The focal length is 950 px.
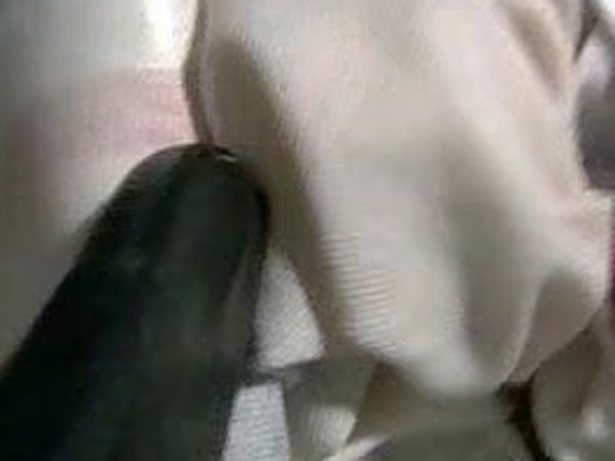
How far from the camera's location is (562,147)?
0.110 metres

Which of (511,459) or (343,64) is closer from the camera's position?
(343,64)

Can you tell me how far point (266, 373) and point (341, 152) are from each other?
24 millimetres

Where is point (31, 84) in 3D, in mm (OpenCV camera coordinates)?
(-29, -16, 105)

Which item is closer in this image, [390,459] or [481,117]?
[481,117]

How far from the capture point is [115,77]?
102mm

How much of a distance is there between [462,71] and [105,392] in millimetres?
56

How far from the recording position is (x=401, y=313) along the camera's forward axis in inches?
3.91

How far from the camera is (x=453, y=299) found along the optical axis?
10.2cm

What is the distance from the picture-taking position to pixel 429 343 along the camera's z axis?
0.333 ft

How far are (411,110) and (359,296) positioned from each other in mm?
21

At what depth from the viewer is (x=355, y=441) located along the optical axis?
0.401ft

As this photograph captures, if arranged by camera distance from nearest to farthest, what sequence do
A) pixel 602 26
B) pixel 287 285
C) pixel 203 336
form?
pixel 203 336 < pixel 287 285 < pixel 602 26

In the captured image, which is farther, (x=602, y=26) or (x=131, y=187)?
(x=602, y=26)

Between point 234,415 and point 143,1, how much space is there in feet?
0.147

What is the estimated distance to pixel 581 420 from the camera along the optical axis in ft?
0.427

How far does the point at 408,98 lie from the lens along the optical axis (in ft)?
0.331

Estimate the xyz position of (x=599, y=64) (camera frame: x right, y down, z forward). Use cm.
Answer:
(4.0, -2.3, 12.5)

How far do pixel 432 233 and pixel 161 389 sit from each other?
0.130 feet

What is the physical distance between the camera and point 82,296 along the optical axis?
0.075 metres

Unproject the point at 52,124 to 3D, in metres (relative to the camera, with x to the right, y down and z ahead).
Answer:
(-0.027, -0.011, 0.104)

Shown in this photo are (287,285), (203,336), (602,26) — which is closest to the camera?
(203,336)
